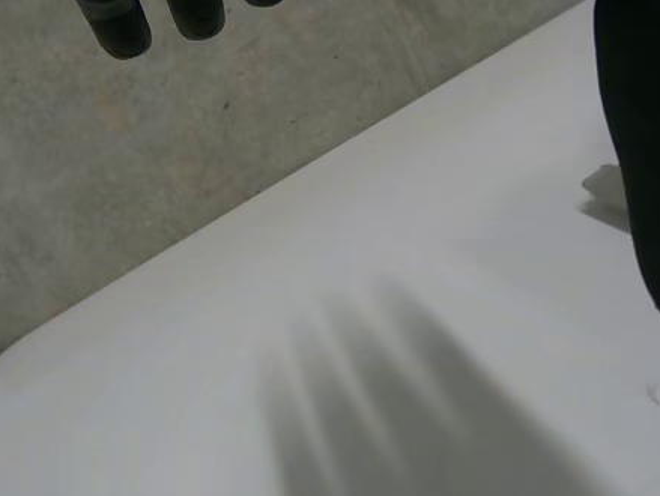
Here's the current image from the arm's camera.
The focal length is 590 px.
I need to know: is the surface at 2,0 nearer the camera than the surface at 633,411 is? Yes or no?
No.
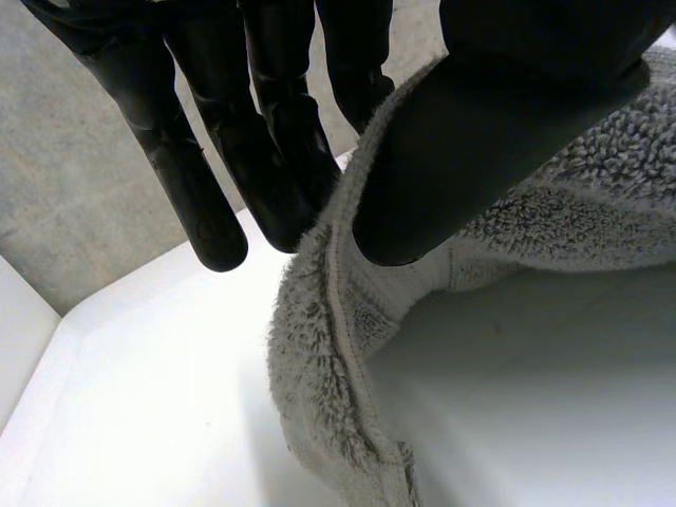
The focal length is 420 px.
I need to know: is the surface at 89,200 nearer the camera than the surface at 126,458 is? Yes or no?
No.
